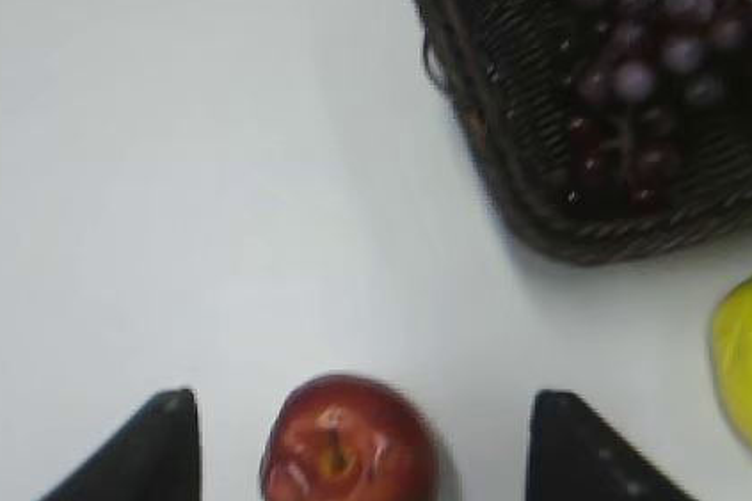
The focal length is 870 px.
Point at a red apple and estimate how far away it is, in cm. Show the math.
Pixel: (349, 469)
Endpoints: (262, 465), (436, 465)
Apparent size = 436 − 262 = 174 px
Real size ≈ 6.9 cm
Depth = focal length × real size / apparent size = 870 × 6.9 / 174 = 34.5 cm
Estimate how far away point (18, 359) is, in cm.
42.5
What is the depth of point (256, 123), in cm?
44.4
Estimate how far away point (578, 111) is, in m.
0.430
